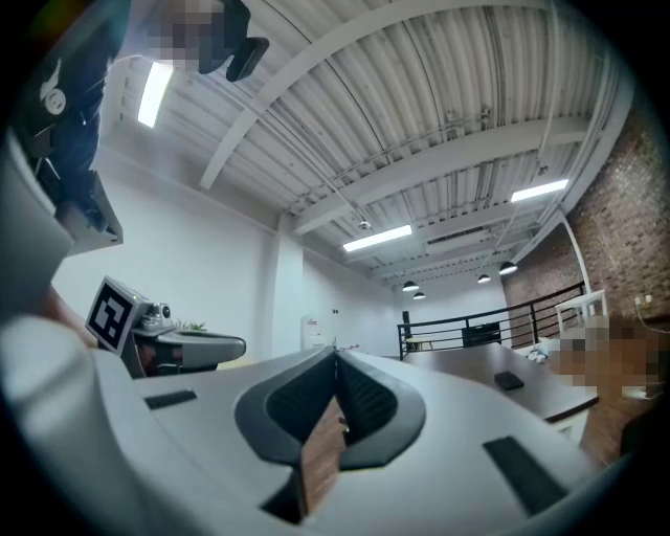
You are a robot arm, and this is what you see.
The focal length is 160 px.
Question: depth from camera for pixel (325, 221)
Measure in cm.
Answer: 251 cm

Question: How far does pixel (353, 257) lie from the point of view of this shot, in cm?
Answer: 417 cm

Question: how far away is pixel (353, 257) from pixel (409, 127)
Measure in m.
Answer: 3.14 m

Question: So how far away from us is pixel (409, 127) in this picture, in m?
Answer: 1.38 m

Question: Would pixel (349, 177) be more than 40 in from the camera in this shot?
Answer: yes

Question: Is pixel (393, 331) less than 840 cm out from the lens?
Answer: yes

